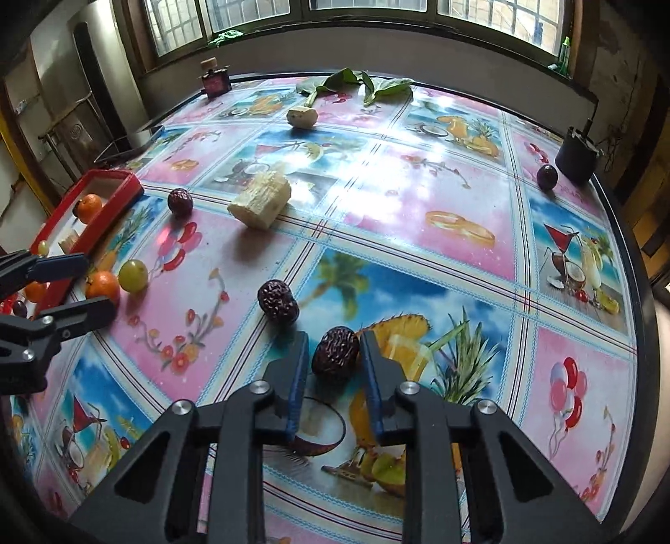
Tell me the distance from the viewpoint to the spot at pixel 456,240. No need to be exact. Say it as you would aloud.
sixteen centimetres
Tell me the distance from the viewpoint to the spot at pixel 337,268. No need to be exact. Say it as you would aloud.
fifteen centimetres
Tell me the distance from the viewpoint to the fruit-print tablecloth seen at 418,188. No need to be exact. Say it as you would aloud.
nineteen centimetres
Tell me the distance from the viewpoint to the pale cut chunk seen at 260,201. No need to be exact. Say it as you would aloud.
fifteen centimetres
